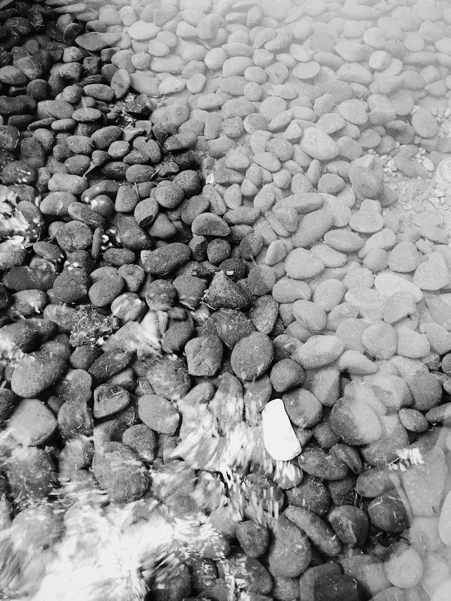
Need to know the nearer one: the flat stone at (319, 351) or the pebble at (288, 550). The pebble.
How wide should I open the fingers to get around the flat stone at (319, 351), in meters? 0.043 meters.
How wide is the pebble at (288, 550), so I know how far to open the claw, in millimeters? 48 millimeters.
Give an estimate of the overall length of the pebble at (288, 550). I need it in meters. 0.068 meters.
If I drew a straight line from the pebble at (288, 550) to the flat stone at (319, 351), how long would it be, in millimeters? 247 millimeters.
